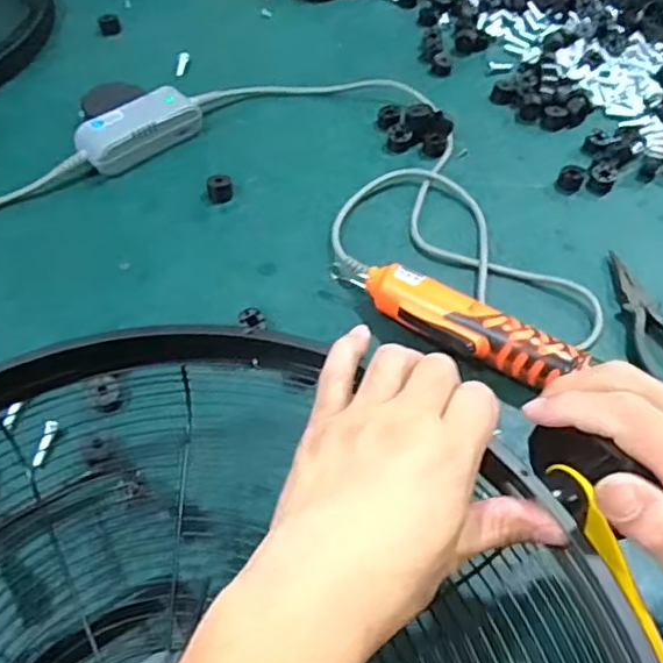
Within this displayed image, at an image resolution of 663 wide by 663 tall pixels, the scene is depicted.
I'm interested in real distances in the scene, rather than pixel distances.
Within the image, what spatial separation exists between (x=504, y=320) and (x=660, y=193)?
0.28 meters

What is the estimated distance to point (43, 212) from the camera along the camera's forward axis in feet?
2.06

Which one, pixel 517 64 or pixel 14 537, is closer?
pixel 14 537

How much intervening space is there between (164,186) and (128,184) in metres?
0.04

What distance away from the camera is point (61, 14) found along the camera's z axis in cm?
82.4

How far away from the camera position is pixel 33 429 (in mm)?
491

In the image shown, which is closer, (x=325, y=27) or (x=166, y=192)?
(x=166, y=192)

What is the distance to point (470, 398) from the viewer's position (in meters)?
0.33

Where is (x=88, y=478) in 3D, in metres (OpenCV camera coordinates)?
(-0.164, 0.100, 0.453)

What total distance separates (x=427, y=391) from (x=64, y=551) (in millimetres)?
264

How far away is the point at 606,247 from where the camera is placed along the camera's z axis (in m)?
0.61

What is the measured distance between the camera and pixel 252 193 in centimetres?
65.0

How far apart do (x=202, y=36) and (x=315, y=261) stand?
38.7cm

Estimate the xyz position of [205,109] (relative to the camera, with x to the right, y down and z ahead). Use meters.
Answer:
(-0.132, -0.232, 0.697)

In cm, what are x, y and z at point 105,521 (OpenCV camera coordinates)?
(-15.0, 12.6, 44.5)

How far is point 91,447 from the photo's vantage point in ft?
1.55

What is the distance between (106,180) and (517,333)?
41.7cm

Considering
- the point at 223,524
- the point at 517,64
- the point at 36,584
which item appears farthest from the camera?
the point at 517,64

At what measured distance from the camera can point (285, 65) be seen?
79.5 cm

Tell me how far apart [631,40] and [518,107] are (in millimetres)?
204

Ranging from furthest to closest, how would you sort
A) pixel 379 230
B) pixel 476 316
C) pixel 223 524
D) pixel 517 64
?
1. pixel 517 64
2. pixel 379 230
3. pixel 476 316
4. pixel 223 524

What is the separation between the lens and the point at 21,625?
402 mm

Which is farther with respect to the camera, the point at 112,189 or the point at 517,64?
the point at 517,64
